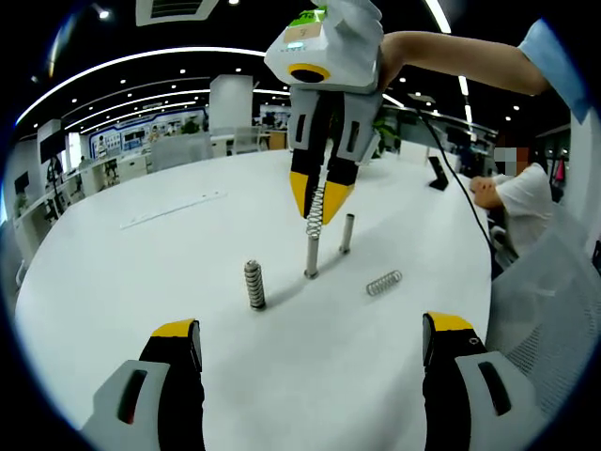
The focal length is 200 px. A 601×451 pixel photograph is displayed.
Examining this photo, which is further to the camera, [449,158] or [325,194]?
[449,158]

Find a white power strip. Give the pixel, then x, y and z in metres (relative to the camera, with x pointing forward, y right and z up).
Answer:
(173,209), at (0.391, -0.320, 0.047)

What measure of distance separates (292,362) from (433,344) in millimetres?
122

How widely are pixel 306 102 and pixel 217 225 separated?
268mm

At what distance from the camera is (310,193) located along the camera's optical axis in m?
0.20

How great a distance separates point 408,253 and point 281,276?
0.674ft

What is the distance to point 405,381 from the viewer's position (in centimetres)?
12.3

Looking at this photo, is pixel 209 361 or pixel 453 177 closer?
pixel 209 361

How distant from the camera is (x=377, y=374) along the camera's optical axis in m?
0.13

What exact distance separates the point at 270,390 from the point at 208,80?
659.4 cm

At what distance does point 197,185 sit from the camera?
0.54 m

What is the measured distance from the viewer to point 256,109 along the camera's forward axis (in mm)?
5124

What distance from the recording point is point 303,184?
18.9 cm

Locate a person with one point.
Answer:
(526,187)

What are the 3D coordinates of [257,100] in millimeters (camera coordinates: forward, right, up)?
(5137, -1598, 4002)

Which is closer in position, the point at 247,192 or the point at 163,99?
the point at 247,192

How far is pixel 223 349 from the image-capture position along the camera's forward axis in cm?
14.6

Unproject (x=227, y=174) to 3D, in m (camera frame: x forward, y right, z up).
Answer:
(0.657, -0.292, 0.196)

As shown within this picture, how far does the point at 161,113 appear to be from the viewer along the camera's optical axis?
13.286 feet
